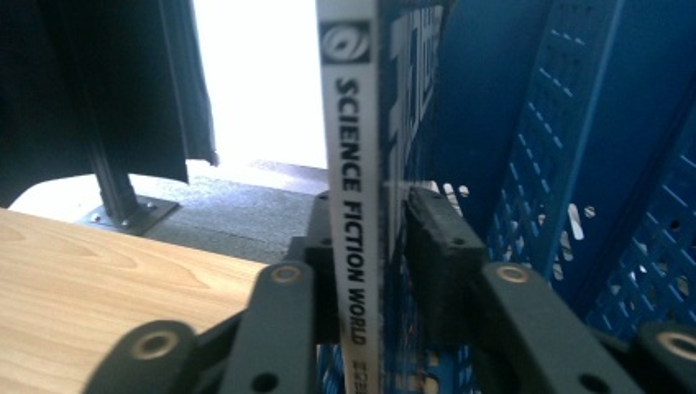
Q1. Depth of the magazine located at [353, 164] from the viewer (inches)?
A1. Maybe 2.2 inches.

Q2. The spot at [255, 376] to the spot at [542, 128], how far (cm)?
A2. I get 16.7 centimetres.

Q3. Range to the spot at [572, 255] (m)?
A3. Its depth is about 0.252 metres.

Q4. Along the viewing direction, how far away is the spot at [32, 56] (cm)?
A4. About 113.1 centimetres from the camera.

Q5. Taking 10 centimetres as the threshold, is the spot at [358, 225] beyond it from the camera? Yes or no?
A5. No.

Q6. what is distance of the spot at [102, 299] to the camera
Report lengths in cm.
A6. About 32.0 centimetres.

